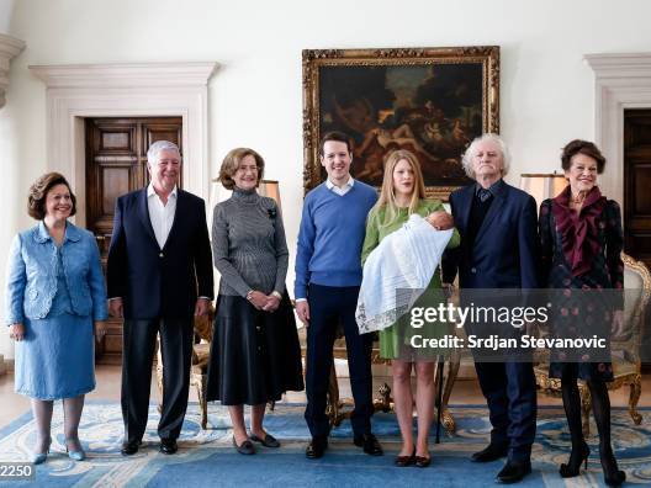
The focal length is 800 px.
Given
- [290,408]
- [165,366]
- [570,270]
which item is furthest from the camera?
[290,408]

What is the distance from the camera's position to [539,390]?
4879 mm

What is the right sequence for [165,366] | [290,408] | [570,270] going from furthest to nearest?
1. [290,408]
2. [165,366]
3. [570,270]

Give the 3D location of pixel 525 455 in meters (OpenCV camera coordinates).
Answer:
(0.98, 1.04, 3.94)

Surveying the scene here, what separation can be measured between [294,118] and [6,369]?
325 cm

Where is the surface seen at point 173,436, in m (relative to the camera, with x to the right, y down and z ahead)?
(-0.84, 1.07, 4.44)

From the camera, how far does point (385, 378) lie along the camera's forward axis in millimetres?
6608

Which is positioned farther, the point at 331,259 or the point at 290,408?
the point at 290,408

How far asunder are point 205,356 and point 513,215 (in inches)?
91.4

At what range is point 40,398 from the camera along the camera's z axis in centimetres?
421

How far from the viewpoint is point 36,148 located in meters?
6.91

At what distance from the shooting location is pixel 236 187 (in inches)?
171

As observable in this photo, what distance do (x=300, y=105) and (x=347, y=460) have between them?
3335 mm

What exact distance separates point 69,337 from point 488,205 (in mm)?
2285

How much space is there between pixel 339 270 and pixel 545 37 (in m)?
3.37

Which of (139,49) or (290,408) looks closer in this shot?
(290,408)

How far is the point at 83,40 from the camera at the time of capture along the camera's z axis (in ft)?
22.3

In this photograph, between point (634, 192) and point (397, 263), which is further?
point (634, 192)

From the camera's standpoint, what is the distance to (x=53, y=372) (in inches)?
165

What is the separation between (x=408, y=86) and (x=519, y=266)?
2987 mm

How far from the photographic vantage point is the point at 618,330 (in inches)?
146

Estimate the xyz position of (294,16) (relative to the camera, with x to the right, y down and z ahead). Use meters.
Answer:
(-0.26, -1.88, 6.63)

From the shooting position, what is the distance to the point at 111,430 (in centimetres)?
496
